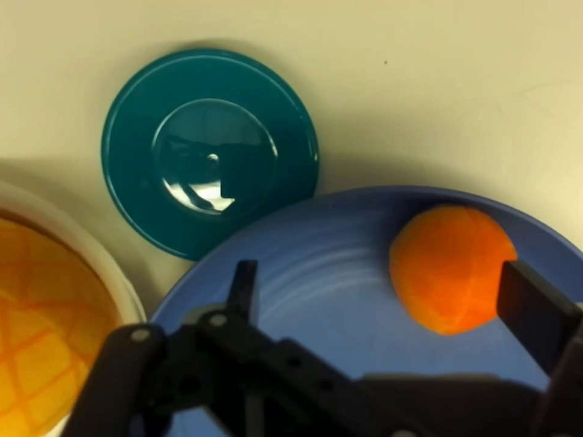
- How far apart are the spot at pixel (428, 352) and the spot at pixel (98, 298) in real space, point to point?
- approx. 16.9 cm
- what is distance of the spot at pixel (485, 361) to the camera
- approx. 24.2 cm
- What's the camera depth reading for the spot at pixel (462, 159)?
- approx. 22.2 cm
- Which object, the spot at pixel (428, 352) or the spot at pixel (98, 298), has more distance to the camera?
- the spot at pixel (428, 352)
